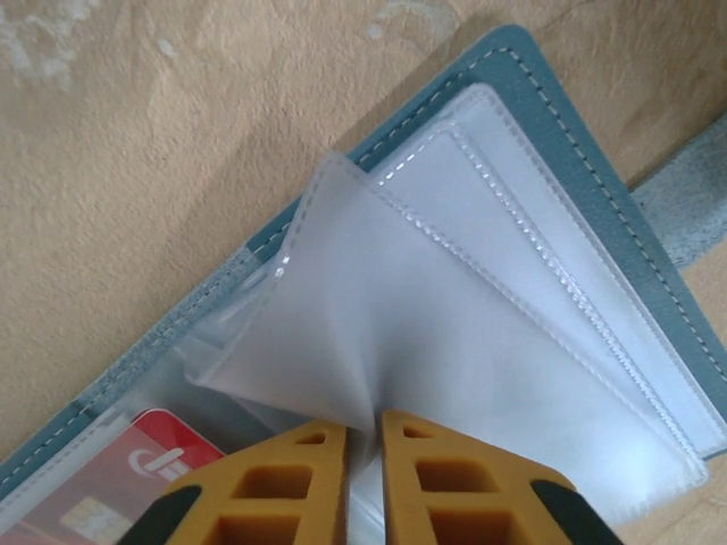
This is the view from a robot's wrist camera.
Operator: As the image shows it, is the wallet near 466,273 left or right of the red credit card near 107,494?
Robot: right
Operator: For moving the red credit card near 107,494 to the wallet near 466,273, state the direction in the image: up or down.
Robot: up
